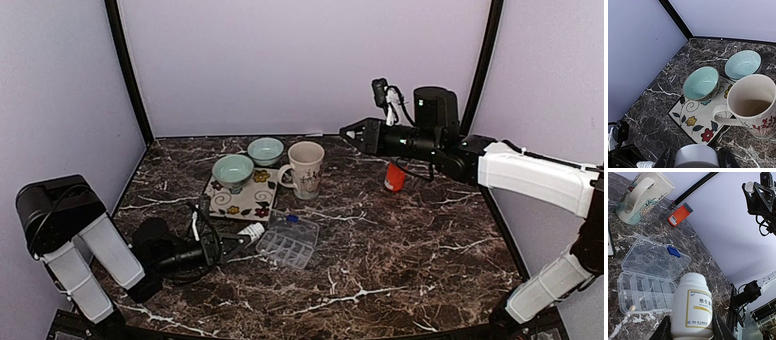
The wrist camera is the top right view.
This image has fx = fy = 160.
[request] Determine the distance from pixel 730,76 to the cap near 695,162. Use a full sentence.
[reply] Measured point to point, pixel 730,76 and the cap near 695,162 are 0.393 metres apart.
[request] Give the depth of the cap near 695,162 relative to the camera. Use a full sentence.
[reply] The distance from the camera to the cap near 695,162 comes out to 0.079 metres.
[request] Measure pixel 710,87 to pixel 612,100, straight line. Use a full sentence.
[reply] Pixel 710,87 and pixel 612,100 sit about 0.500 metres from each other.
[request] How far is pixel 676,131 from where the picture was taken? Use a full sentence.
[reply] Measured from the camera, pixel 676,131 is 0.495 metres away.
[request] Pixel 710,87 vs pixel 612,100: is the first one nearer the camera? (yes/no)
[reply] yes
